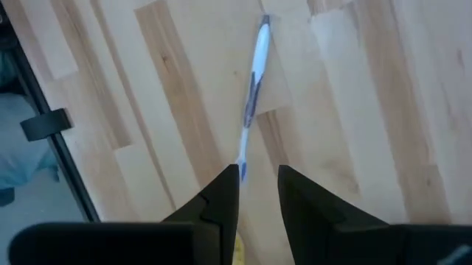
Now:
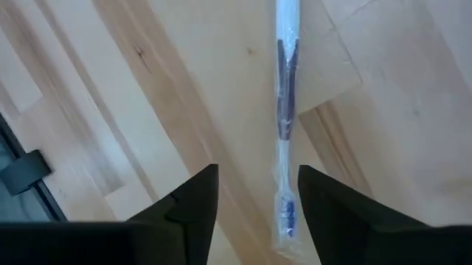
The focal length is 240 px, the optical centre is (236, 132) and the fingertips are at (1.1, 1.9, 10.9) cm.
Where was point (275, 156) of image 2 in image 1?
[239, 136]
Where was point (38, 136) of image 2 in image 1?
[66, 99]
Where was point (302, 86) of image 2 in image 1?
[261, 98]
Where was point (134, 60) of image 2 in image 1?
[159, 62]
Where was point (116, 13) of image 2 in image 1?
[153, 30]
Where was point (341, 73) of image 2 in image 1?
[282, 95]
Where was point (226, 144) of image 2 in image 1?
[210, 126]
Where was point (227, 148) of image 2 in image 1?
[210, 128]
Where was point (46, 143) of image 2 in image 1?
[71, 106]
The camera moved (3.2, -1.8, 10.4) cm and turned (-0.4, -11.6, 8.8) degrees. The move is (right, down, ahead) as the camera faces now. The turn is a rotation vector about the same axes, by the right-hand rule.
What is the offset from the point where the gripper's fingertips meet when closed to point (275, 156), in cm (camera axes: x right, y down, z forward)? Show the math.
Same point in image 1: (239, 136)
Lens distortion: small
Without the rotation = (239, 136) rotated by (0.4, 11.6, -8.8) degrees = (289, 130)
Disparity in y = 130 - 156 = -26 px
Pixels from centre = 130 - 132 = -2 px
Depth = (focal length × move down - pixels from centre × move ahead) / disparity = (240 × (-1.8) - (-2) × 10.4) / (-26) = (-432 - (-20.8)) / (-26) = -411.2 / (-26) = 15.8 cm
Right of the camera = (x - centre x) × depth / focal length = (275 - 236) × 15.8 / 240 = 2.6 cm
Down from the camera = (y - centre y) × depth / focal length = (156 - 132) × 15.8 / 240 = 1.6 cm
From the fingertips = (right, down, depth) - fingertips = (2.6, 1.6, 15.8) - (1.1, 1.9, 10.9) = (1.5, -0.3, 4.9) cm
Would the fingertips close on that exact spot? no
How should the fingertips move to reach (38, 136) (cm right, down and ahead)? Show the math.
Same point in image 1: (66, 99)
Lens distortion: small
Without the rotation = (66, 99) rotated by (0.4, 11.6, -8.8) degrees = (128, 121)
Disparity in x = 128 - 38 = 90 px
Pixels from centre = 128 - 236 = -108 px
Depth = (focal length × move right - pixels from centre × move ahead) / disparity = (240 × 3.2 - (-108) × 10.4) / 90 = (768 - (-1123.2)) / 90 = 1891.2 / 90 = 21.0 cm
Right of the camera ≈ -17.5 cm
Down from the camera ≈ 0.3 cm
From the fingertips = (right, down, depth) - fingertips = (-17.5, 0.3, 21.0) - (1.1, 1.9, 10.9) = (-18.6, -1.6, 10.1) cm
Would the fingertips close on that exact spot? no
